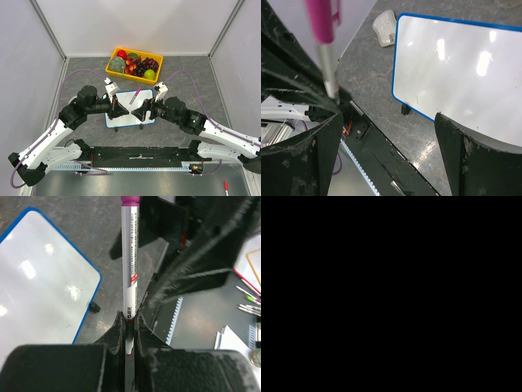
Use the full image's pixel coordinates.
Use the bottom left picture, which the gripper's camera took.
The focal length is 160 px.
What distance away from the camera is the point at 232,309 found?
635mm

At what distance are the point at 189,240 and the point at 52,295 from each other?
0.848ft

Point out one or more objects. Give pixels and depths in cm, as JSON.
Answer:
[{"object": "pink-capped marker", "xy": [130, 257], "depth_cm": 10.6}]

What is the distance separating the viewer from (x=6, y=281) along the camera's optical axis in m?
0.24

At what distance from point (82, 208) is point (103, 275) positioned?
225mm

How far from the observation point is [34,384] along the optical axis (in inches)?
1.16

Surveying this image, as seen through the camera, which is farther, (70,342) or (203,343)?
(203,343)

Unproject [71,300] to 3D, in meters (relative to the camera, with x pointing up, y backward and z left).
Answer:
(-0.013, -0.340, 0.132)

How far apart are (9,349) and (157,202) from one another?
0.984 ft

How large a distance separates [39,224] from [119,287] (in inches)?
9.55

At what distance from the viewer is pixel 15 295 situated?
253 mm

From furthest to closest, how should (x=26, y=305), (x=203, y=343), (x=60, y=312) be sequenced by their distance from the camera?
1. (x=203, y=343)
2. (x=60, y=312)
3. (x=26, y=305)

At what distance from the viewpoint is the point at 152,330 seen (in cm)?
45.9

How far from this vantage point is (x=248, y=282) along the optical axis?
722 mm

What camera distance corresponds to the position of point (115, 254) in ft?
0.67

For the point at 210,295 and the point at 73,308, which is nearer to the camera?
the point at 73,308

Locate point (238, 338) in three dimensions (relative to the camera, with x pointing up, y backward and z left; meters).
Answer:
(-0.164, -0.595, -0.396)

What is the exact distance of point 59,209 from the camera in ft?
1.49
